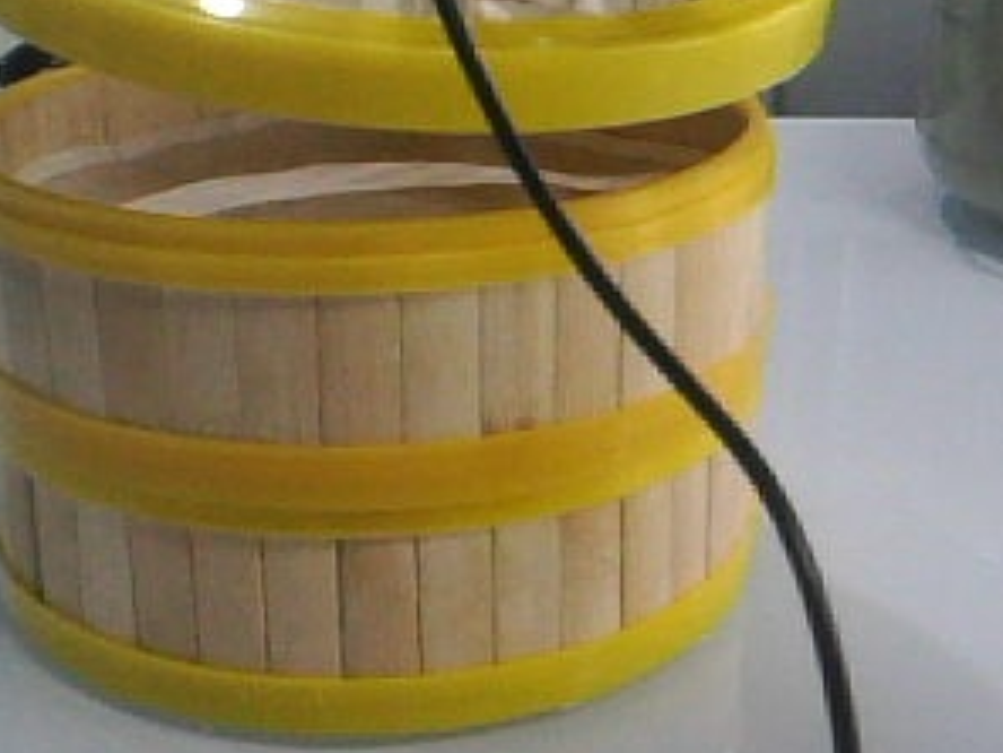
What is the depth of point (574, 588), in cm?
40.1
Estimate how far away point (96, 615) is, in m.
0.410
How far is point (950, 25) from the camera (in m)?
0.720
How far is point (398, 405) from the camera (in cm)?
36.8
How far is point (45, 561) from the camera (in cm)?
42.1
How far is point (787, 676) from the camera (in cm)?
43.2
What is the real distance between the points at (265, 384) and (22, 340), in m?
0.069
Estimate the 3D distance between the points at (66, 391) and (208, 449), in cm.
4.0
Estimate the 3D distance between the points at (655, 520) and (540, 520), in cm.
3.6
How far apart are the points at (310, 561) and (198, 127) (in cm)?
20.6
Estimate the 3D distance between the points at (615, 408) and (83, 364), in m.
0.123
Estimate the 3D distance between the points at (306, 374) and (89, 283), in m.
0.053
